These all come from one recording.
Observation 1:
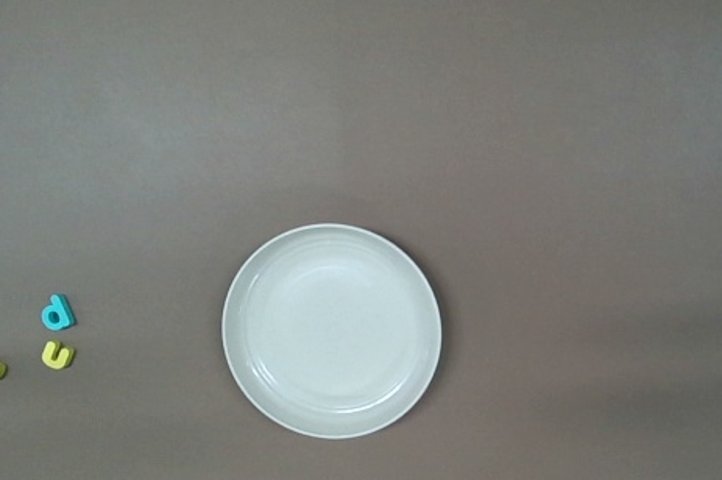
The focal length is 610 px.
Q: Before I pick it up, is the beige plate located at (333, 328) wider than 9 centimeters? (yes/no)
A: yes
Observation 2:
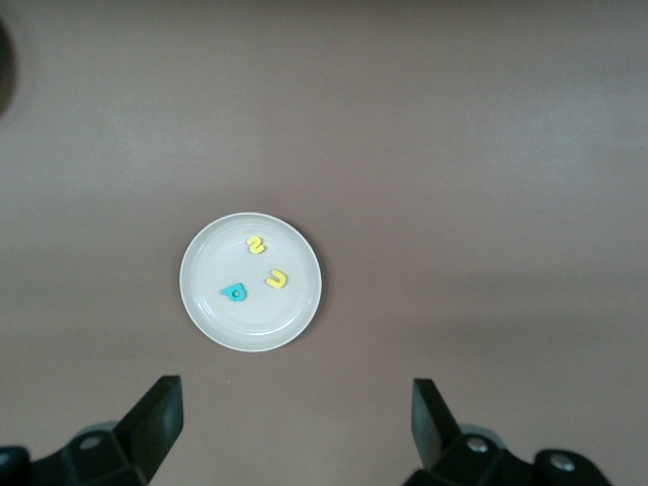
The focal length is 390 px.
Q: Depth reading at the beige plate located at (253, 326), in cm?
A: 57.1
